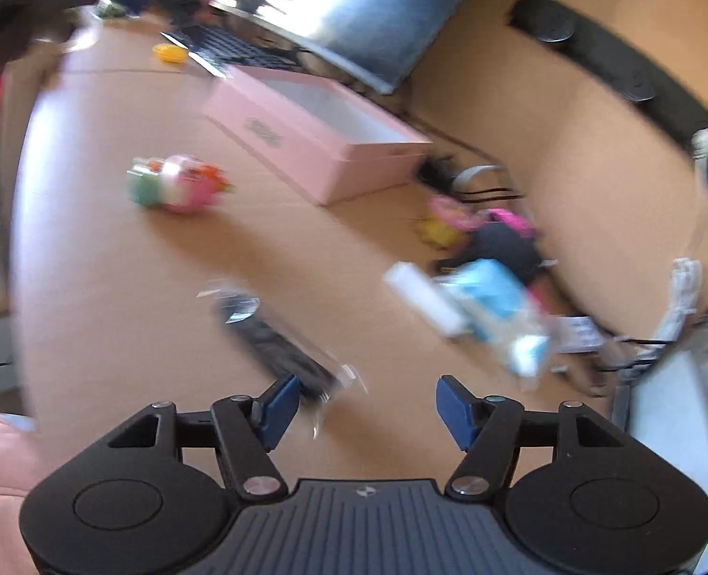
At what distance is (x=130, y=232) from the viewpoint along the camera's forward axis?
0.655 ft

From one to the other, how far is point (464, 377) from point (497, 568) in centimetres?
22.9

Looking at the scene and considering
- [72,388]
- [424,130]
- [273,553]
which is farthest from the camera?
[424,130]

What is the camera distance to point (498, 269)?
0.994 ft

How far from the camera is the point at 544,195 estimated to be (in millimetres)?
452

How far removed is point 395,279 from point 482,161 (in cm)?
33.4

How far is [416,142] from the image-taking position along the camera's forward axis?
1.286 feet

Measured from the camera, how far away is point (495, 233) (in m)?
0.344

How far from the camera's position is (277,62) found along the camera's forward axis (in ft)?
1.666

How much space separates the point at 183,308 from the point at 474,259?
27.6 centimetres

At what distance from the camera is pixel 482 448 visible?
0.067m

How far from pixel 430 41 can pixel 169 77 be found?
1.235 feet

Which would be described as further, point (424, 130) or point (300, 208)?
point (424, 130)

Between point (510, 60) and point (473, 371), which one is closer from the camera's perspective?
point (473, 371)

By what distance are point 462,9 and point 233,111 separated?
444 millimetres

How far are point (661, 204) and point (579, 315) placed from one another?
0.663 ft

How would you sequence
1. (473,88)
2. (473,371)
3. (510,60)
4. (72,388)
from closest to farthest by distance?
(72,388)
(473,371)
(510,60)
(473,88)

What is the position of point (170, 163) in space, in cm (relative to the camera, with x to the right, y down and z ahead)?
(-12.6, -8.5, 20.9)

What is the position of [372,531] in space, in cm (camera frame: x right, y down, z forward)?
(0.2, 3.7, 4.5)

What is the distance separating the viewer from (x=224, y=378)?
168mm

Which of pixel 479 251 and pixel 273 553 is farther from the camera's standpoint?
pixel 479 251

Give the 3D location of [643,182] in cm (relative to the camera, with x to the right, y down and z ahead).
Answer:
(38.8, -14.7, 34.4)

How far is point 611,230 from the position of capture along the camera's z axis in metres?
0.391
